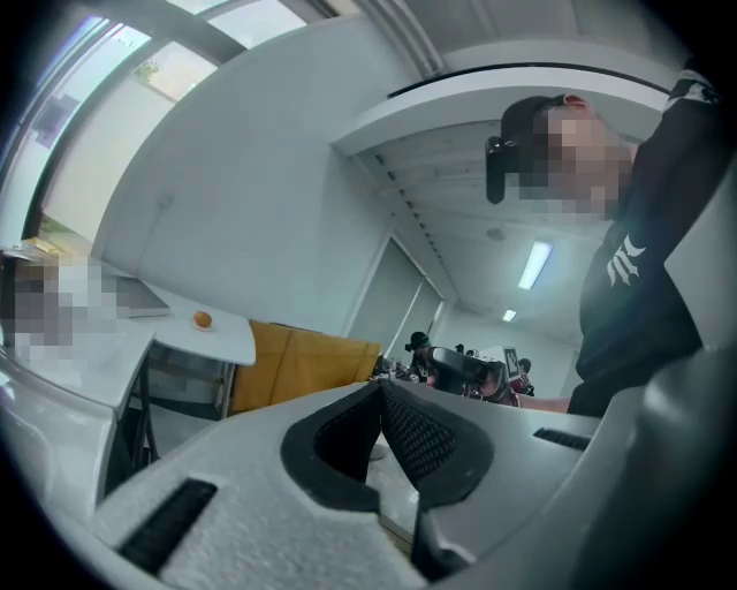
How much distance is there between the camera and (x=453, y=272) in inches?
133.28

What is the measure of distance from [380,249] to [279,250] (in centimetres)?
122.4

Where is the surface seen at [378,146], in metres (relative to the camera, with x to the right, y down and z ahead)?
(0.077, -1.483, 1.442)

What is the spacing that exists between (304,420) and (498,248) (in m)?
2.773

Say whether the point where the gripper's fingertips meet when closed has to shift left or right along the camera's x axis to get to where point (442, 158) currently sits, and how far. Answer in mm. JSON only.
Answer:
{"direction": "right", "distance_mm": 661}

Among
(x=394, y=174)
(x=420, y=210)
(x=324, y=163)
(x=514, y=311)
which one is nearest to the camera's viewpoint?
(x=324, y=163)

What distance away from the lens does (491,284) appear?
2981 mm

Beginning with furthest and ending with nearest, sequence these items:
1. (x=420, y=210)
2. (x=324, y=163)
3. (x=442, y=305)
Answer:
(x=442, y=305) > (x=420, y=210) > (x=324, y=163)

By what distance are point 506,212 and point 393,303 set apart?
205.1cm

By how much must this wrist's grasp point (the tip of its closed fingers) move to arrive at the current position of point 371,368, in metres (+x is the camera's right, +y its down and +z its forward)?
(0.003, 1.098, 2.445)

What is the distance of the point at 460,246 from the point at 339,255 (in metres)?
1.913

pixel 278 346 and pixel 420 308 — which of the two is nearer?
pixel 278 346

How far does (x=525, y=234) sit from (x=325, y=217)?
7.316 feet

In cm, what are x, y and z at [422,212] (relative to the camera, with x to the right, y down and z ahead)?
(70.7, -111.9, 221.0)

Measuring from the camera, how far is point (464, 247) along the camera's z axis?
245.0 centimetres

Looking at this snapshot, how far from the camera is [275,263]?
4.227 feet

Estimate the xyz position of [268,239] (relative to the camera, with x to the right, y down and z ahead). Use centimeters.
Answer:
(-78.4, -42.2, 119.5)

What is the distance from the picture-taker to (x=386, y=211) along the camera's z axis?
205.9 cm

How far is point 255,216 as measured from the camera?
1.072 meters

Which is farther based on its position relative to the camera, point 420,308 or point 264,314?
point 420,308

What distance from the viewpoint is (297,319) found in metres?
1.563

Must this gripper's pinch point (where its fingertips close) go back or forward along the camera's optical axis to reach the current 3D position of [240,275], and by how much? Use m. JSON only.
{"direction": "forward", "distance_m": 0.995}

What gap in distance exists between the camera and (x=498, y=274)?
2.599 m

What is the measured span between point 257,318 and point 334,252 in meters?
0.931

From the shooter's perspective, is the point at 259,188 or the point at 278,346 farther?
the point at 278,346

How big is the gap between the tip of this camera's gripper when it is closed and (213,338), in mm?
899

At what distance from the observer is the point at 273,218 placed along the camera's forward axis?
46.30 inches
